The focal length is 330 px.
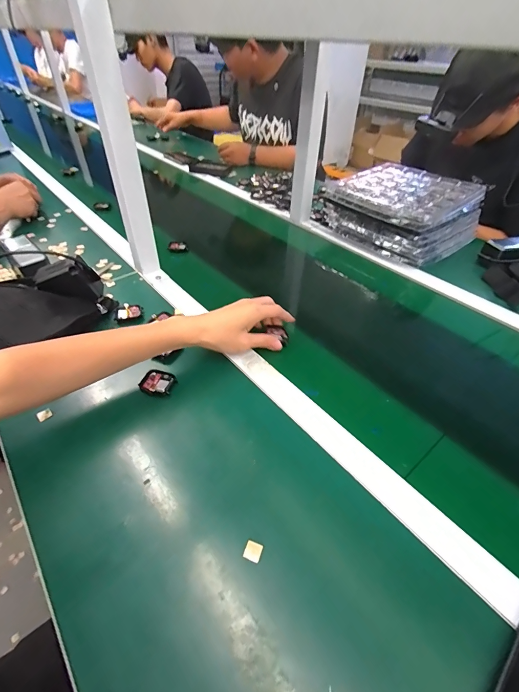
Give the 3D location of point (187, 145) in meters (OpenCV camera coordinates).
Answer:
(-0.387, -1.070, 1.775)

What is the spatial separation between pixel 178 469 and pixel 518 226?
3.709ft

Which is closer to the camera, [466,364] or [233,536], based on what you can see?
[233,536]

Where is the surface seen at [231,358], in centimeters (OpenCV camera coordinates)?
(-4.1, 1.9, 49.3)

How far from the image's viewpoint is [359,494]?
0.366 m

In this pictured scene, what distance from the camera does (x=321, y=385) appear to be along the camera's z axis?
1043mm

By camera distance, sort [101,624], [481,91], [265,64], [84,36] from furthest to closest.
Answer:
[265,64]
[481,91]
[84,36]
[101,624]

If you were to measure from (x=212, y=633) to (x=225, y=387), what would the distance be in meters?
0.266

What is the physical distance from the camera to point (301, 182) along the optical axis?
0.825m

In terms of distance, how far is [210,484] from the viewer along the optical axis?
0.372 metres

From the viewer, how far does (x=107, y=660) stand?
0.267 m

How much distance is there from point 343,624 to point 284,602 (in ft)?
0.170

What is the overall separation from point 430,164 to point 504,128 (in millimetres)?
195

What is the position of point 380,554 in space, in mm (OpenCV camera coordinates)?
(119, 205, 327)

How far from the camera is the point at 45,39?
1.713m

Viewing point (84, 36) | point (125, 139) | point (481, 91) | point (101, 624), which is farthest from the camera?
point (481, 91)

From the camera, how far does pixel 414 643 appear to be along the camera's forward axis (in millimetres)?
276

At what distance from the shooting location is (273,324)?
1.833 feet

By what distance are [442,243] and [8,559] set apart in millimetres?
1408

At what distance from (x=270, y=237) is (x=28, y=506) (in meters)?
1.408

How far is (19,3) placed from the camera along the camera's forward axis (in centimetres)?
66.7

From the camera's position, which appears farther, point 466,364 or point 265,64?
point 265,64

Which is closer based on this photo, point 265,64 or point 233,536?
point 233,536
